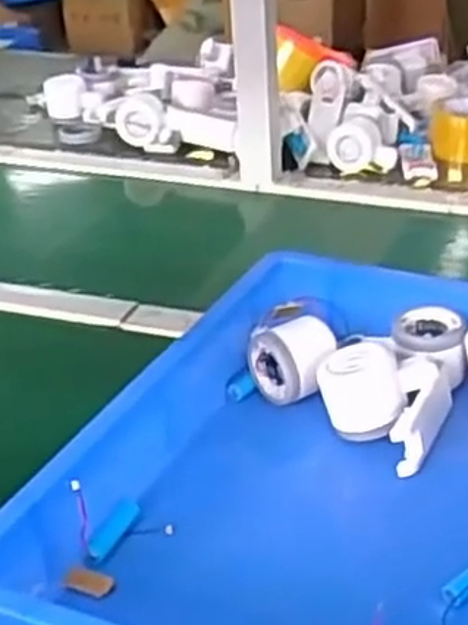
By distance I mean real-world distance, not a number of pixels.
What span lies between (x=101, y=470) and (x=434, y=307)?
11.62 inches

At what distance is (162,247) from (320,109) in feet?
0.946

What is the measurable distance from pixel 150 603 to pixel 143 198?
79.6 cm

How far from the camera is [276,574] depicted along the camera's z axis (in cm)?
57.9

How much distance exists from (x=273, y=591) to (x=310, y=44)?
0.850m

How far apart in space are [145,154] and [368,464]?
2.189ft

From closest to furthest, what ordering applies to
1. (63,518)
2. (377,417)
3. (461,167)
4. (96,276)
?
1. (63,518)
2. (377,417)
3. (461,167)
4. (96,276)

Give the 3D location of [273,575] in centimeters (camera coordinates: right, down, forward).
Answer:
(2.5, 16.6, 57.8)

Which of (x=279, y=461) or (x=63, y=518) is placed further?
(x=279, y=461)

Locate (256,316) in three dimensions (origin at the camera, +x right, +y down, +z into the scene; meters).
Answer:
(0.018, 0.004, 0.756)

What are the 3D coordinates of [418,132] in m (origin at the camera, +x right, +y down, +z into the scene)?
(0.234, -0.225, 1.194)

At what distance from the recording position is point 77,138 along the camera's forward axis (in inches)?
50.36

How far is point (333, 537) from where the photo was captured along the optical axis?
59.7 cm

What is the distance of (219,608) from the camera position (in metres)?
0.558

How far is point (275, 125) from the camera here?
43.43 inches

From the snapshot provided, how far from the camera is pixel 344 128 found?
112.9 centimetres

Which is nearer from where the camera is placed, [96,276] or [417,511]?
[417,511]

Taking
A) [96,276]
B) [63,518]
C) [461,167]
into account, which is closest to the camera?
[63,518]

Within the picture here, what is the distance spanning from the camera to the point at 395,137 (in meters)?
1.188

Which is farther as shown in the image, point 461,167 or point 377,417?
point 461,167

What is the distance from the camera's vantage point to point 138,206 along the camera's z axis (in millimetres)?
1289

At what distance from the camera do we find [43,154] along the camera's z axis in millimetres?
1223

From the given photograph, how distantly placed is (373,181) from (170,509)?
60.1cm
